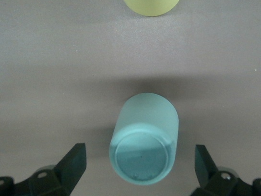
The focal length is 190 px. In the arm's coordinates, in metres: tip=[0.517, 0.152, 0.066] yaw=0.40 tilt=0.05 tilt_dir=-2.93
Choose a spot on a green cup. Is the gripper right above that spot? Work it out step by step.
Green cup: pixel (144, 143)
Going straight down, the gripper lands at: (142, 149)
Offset right in the image ≈ 0.003 m
Offset up in the image ≈ 0.012 m
Image right, in the arm's axes = (cos(yaw), sin(yaw)) = (cos(0.40), sin(0.40)) = (0.921, 0.389)
Image up, in the arm's axes = (-sin(yaw), cos(yaw)) = (-0.389, 0.921)
Move = offset right × image right + offset up × image up = 0.003 × (0.921, 0.389) + 0.012 × (-0.389, 0.921) = (-0.002, 0.012) m
Target = tip + move = (0.517, 0.152) + (-0.002, 0.012) = (0.515, 0.164) m
Distance to move = √((-0.002)² + 0.012²) = 0.012 m
Lined up (within 0.02 m)? 0.012 < 0.02, so yes
